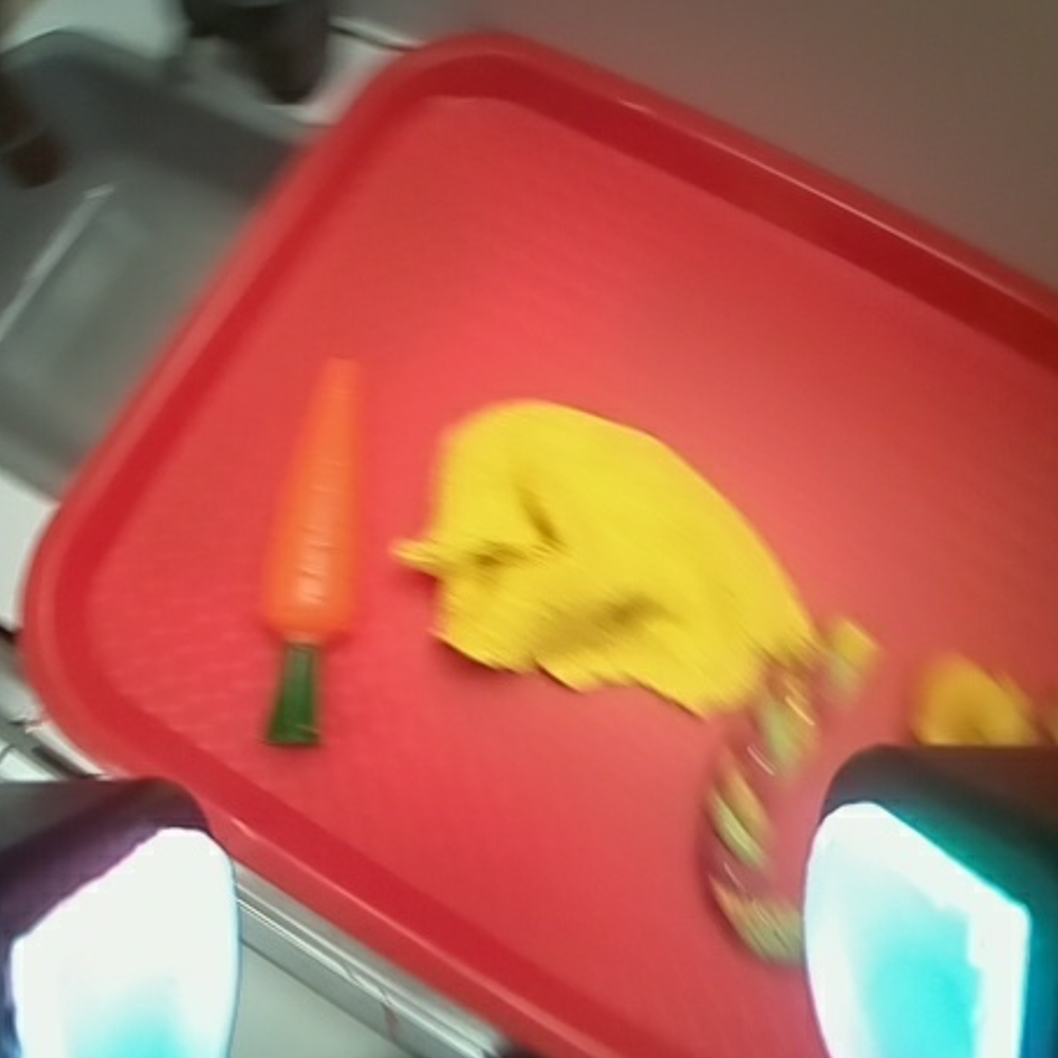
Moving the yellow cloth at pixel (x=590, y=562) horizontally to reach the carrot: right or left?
left

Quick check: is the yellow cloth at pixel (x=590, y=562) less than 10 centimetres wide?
Yes

